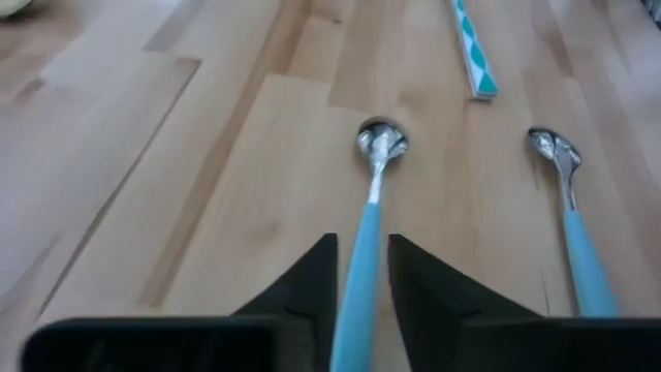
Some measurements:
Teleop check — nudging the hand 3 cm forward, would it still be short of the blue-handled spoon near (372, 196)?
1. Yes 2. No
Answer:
1
